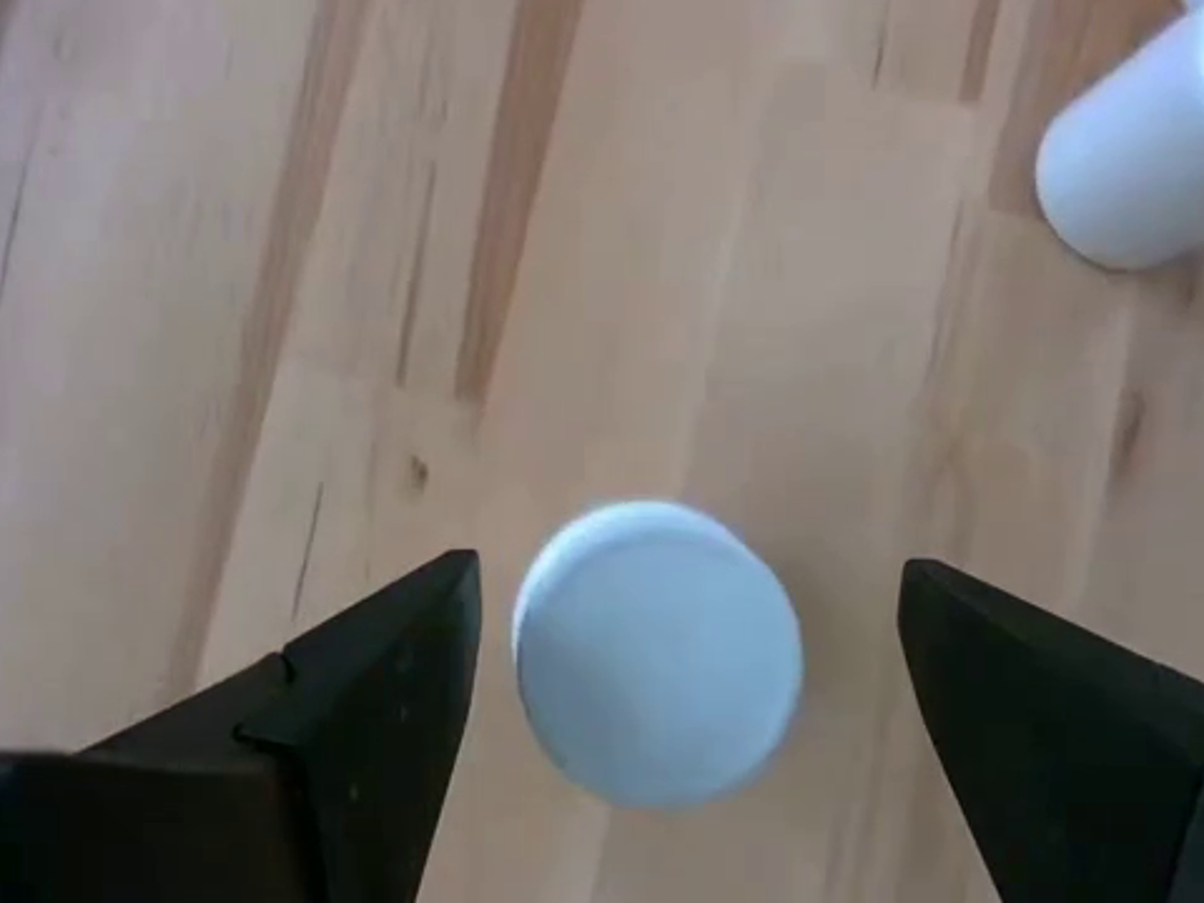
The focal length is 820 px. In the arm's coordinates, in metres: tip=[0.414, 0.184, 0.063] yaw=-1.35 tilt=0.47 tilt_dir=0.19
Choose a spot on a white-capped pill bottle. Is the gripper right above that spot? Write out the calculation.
White-capped pill bottle: pixel (655, 655)
Where the gripper would land: (705, 600)
Gap right in the picture ≈ -0.008 m
Gap up in the picture ≈ -0.006 m
Picture right, in the arm's axes = (cos(yaw), sin(yaw)) = (cos(-1.35), sin(-1.35)) = (0.219, -0.976)
Picture up, in the arm's axes = (-sin(yaw), cos(yaw)) = (0.976, 0.219)
Move = gap right × picture right + gap up × picture up = -0.008 × (0.219, -0.976) + (-0.006) × (0.976, 0.219) = (-0.008, 0.006) m
New position = tip + move = (0.414, 0.184) + (-0.008, 0.006) = (0.406, 0.190) m
Length of the move = √((-0.008)² + 0.006²) = 0.010 m
Lined up (within 0.02 m)? 0.010 < 0.02, so yes
